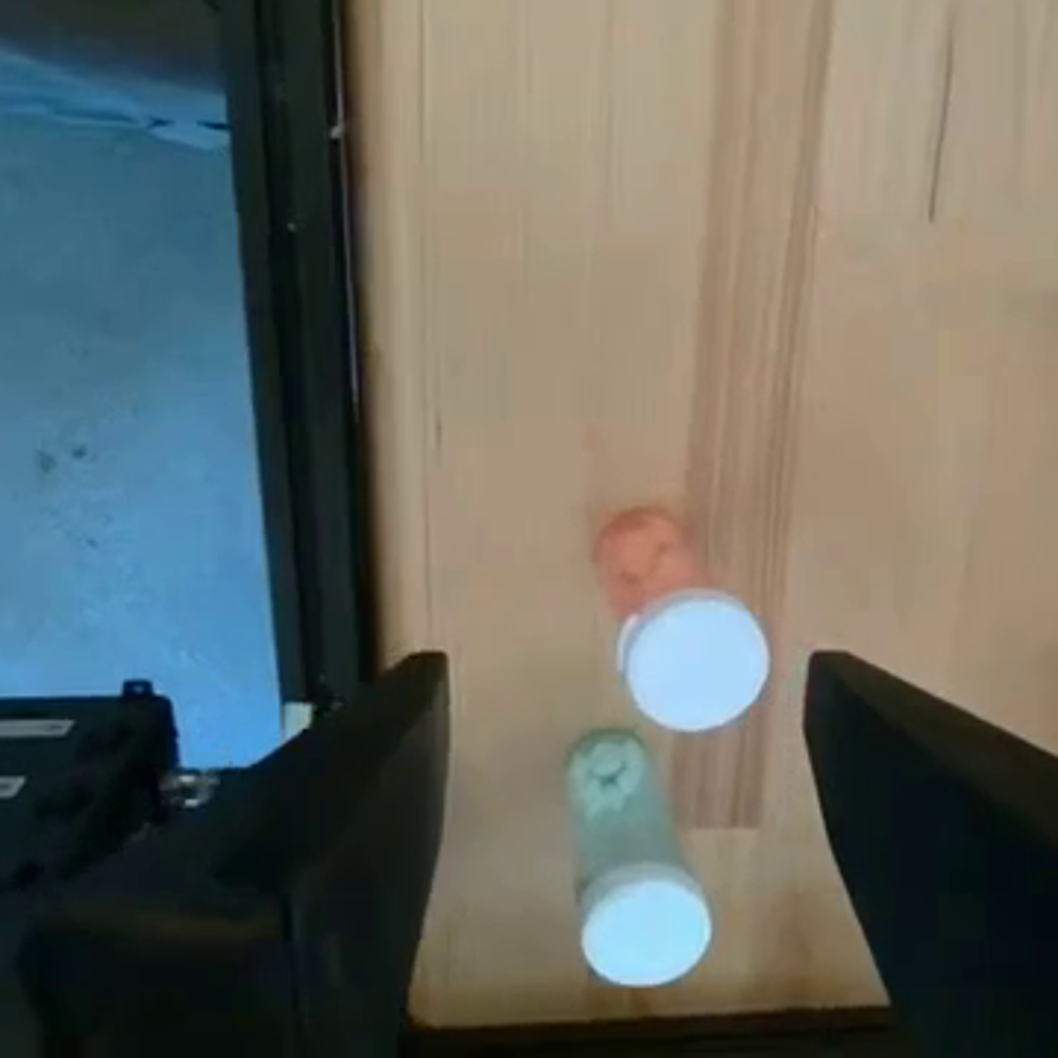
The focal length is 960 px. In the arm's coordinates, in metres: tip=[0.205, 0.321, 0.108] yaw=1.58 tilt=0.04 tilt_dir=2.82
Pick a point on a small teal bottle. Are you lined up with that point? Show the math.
Small teal bottle: pixel (636, 886)
Going straight down, the gripper lands at: (595, 444)
Offset right in the image ≈ 0.006 m
Offset up in the image ≈ -0.074 m
Image right, in the arm's axes = (cos(yaw), sin(yaw)) = (cos(1.58), sin(1.58)) = (-0.009, 1.000)
Image up, in the arm's axes = (-sin(yaw), cos(yaw)) = (-1.000, -0.009)
Move = offset right × image right + offset up × image up = 0.006 × (-0.009, 1.000) + (-0.074) × (-1.000, -0.009) = (0.074, 0.007) m
Target = tip + move = (0.205, 0.321) + (0.074, 0.007) = (0.279, 0.328) m
Length of the move = √(0.074² + 0.007²) = 0.074 m
Lined up (within 0.02 m)? 0.074 ≥ 0.02, so no
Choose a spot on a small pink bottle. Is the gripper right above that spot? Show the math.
Small pink bottle: pixel (695, 648)
Going straight down, the gripper lands at: (595, 444)
Offset right in the image ≈ 0.016 m
Offset up in the image ≈ -0.022 m
Image right, in the arm's axes = (cos(yaw), sin(yaw)) = (cos(1.58), sin(1.58)) = (-0.009, 1.000)
Image up, in the arm's axes = (-sin(yaw), cos(yaw)) = (-1.000, -0.009)
Move = offset right × image right + offset up × image up = 0.016 × (-0.009, 1.000) + (-0.022) × (-1.000, -0.009) = (0.022, 0.016) m
Target = tip + move = (0.205, 0.321) + (0.022, 0.016) = (0.227, 0.337) m
Length of the move = √(0.022² + 0.016²) = 0.027 m
Lined up (within 0.02 m)? 0.027 ≥ 0.02, so no
